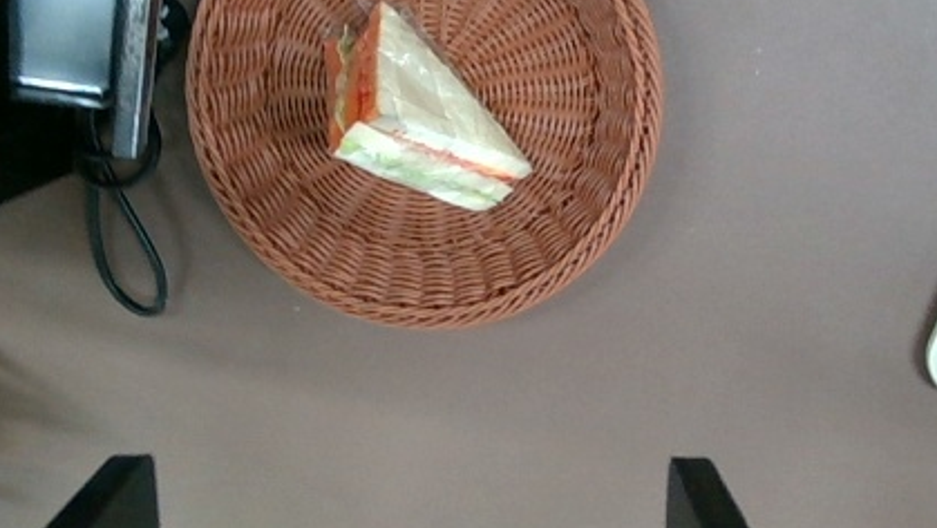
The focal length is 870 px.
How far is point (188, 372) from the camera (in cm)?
64.8
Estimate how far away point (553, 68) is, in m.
0.56
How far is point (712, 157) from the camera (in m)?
0.58
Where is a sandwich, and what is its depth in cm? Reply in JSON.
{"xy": [419, 115], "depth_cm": 47.7}
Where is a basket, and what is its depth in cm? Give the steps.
Location: (278, 247)
Edges: (186, 90), (663, 90)
Size in pixels = 663 - 186 = 477 px
Actual size ≈ 29.1 cm
Distance = focal length · actual size / size in pixels = 870 · 29.1 / 477 = 53.1 cm
